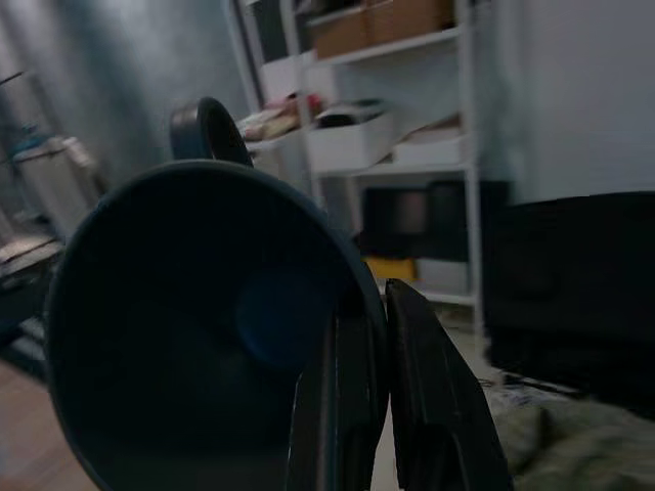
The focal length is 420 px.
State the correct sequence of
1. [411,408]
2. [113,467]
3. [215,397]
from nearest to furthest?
[411,408]
[113,467]
[215,397]

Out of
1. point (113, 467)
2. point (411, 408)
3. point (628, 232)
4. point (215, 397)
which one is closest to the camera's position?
point (411, 408)

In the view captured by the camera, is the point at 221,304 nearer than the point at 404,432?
No

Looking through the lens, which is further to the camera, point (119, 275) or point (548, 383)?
point (548, 383)

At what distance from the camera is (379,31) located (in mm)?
1071

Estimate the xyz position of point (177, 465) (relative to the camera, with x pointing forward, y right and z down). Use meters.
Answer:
(0.107, -0.039, 0.058)

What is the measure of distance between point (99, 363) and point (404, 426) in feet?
0.264

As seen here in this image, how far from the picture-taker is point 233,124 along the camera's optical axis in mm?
163

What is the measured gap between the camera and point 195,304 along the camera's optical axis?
0.452ft

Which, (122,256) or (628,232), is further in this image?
(628,232)

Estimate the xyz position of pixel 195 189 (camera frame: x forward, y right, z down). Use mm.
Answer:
(96, -31, -12)

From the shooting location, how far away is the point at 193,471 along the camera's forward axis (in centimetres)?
10.9

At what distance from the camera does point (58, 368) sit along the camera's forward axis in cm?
9.6

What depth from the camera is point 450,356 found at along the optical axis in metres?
0.075

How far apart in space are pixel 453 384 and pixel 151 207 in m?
0.075

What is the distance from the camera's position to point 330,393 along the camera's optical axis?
0.068 m

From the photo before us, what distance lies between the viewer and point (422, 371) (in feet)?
0.231

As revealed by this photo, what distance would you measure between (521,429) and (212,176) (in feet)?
1.767

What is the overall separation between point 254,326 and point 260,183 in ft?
0.253

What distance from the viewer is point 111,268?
104 millimetres

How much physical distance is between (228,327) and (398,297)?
0.078 meters

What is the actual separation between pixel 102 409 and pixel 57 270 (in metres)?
0.036

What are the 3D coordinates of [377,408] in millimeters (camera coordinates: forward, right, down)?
(68, 8, 27)
